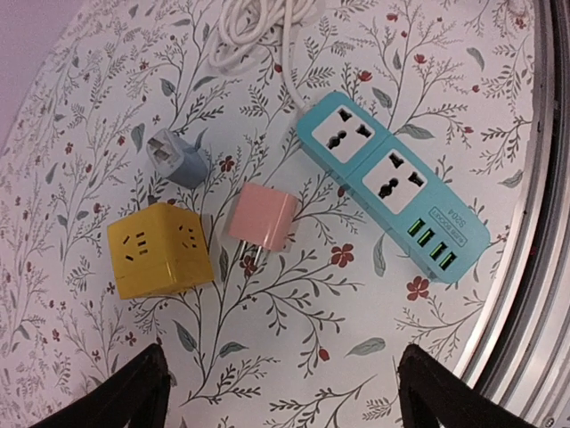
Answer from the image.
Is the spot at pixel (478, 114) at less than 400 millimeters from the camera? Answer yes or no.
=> Yes.
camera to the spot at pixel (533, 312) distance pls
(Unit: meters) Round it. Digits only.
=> 0.18
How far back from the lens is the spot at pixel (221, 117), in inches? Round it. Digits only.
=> 11
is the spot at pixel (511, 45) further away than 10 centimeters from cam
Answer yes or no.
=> Yes.
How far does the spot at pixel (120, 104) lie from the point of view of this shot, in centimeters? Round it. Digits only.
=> 31
